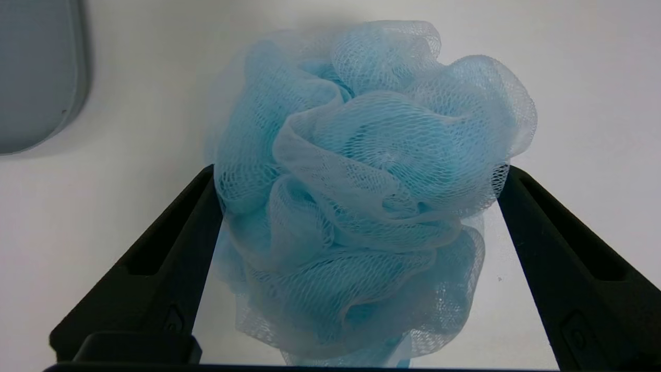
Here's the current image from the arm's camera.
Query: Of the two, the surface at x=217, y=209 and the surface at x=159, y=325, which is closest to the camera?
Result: surface at x=159, y=325
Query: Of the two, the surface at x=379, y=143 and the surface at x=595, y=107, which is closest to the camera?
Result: surface at x=379, y=143
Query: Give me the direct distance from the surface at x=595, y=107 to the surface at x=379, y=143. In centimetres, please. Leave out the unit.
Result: 18.8
